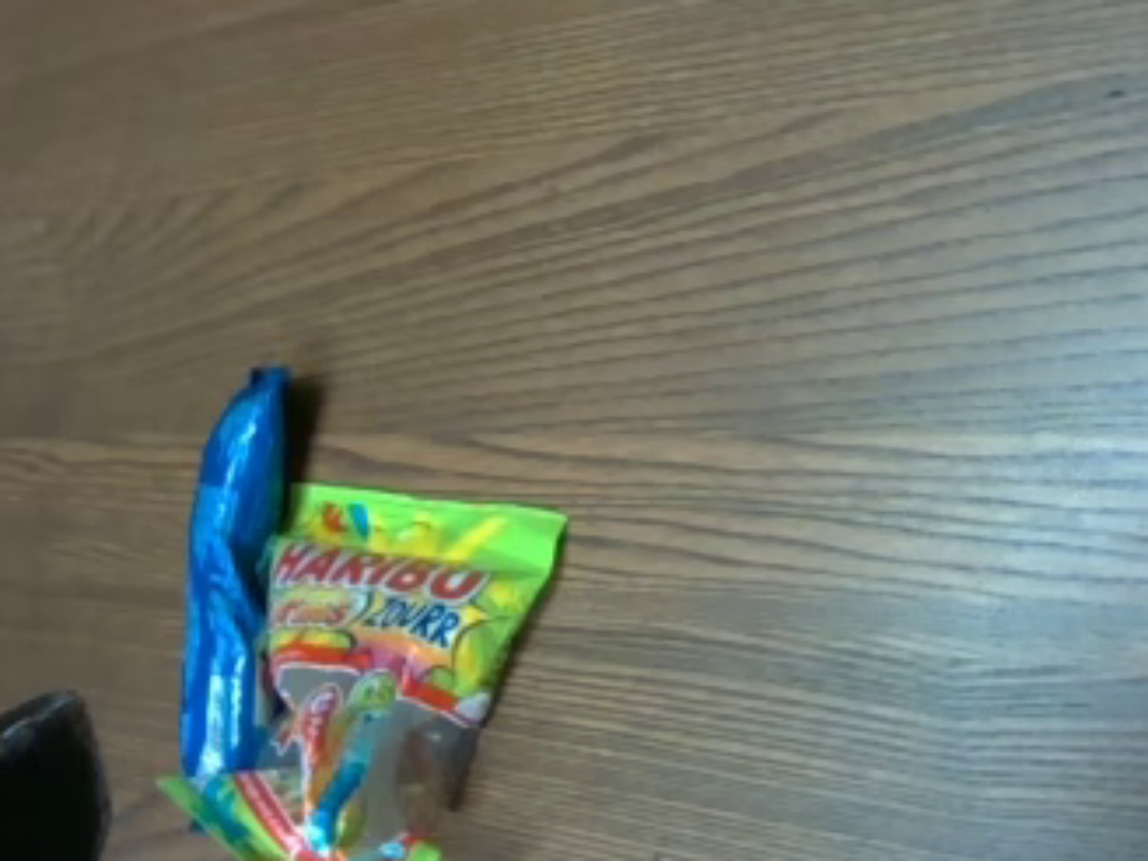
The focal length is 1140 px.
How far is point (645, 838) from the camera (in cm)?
40.7
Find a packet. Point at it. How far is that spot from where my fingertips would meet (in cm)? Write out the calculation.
Where the fingertips would meet: pixel (641, 758), depth ~ 9.5 cm
Packet: pixel (400, 575), depth ~ 43.6 cm
Forward = object depth - fingertip depth = 43.6 - 9.5 = 34.1 cm
Right of the fingertips ~ -9.3 cm
Down from the fingertips ~ 5.5 cm
Distance = sqrt(forward**2 + right**2 + down**2) = sqrt(34.1**2 + (-9.3)**2 + 5.5**2) = 35.8 cm
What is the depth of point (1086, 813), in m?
0.345
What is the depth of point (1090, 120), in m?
0.379
